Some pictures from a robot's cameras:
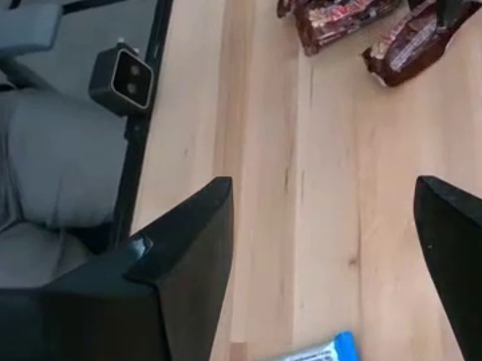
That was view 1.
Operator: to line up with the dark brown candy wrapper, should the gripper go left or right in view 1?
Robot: right
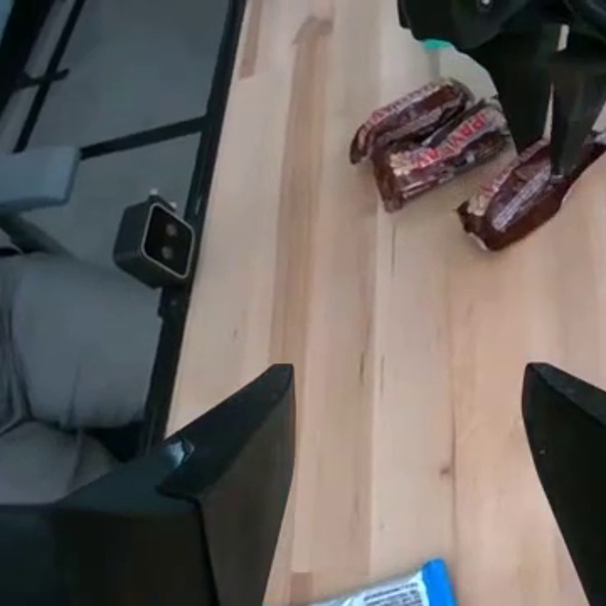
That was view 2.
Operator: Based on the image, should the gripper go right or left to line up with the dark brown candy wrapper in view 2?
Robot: right
